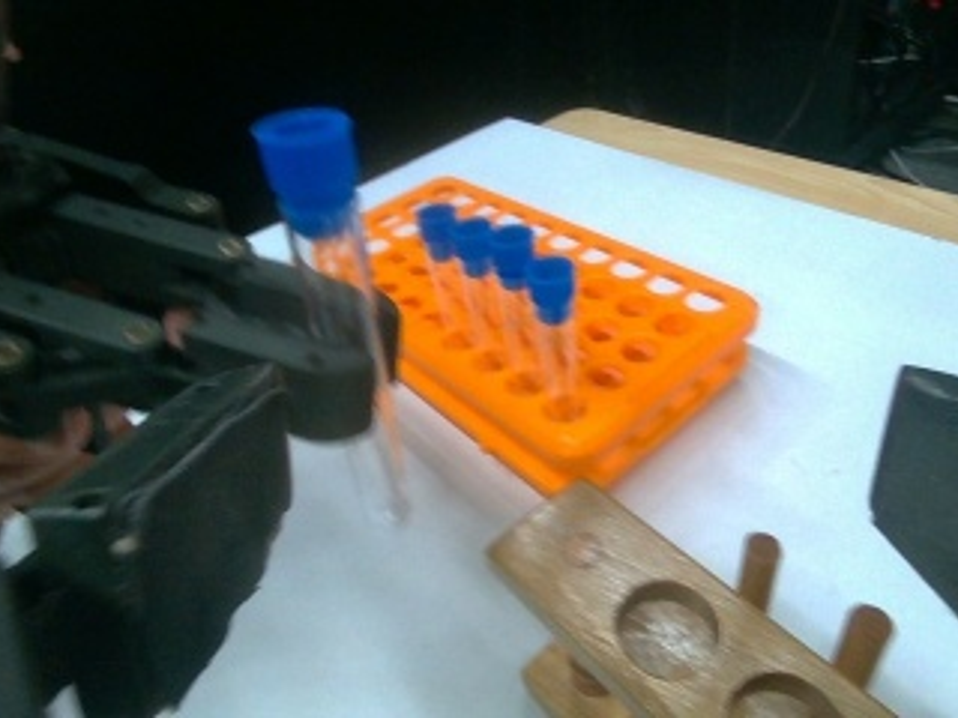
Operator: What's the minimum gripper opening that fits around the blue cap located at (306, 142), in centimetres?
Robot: 1.5
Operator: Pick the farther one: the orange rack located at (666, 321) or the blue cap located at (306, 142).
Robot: orange rack
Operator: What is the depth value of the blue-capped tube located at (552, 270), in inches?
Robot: 8.3
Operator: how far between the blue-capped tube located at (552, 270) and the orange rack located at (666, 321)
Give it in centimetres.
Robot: 9.7
